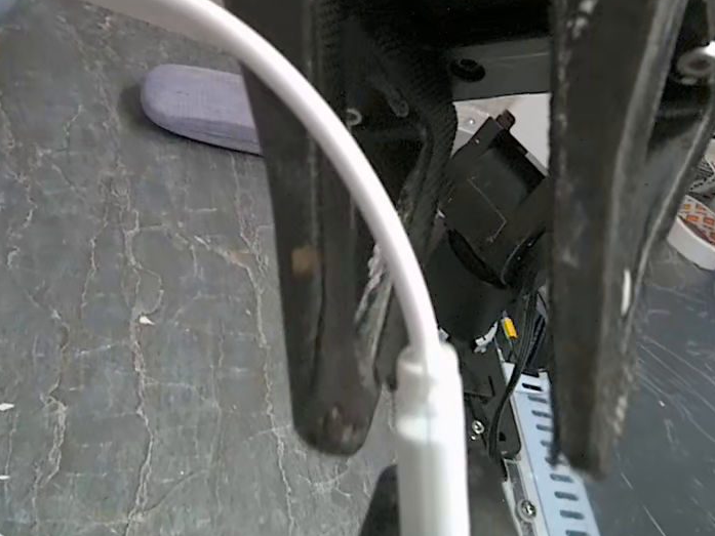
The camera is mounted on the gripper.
dist point <412, 197> to point <576, 71>? Use a full sentence. Taking depth into account, point <412, 197> and point <576, 71> are 2.0 inches apart.
Let me know the depth of point <127, 263>. Use a full sentence. The depth of point <127, 263> is 17.2 inches.
How far is point <576, 71> from where the picture was taken? Use a full sentence. The estimated depth of point <576, 71> from the camera is 3.3 inches.
Which is further into the scene, point <266, 438> or point <439, 468>? Use a full sentence. Of point <266, 438> and point <439, 468>, the one farther from the camera is point <266, 438>.
Point <203, 454> or point <412, 197>, farther from camera? Use a full sentence. For point <203, 454> versus point <412, 197>, the deeper object is point <203, 454>.
distance from point <127, 263> to point <266, 438>? Use a full sentence. The distance separating point <127, 263> and point <266, 438> is roughly 5.1 inches.
Tell me the distance from the camera to point <701, 303>. Use a full sentence. Looking through the camera, point <701, 303> is about 26.3 inches away.
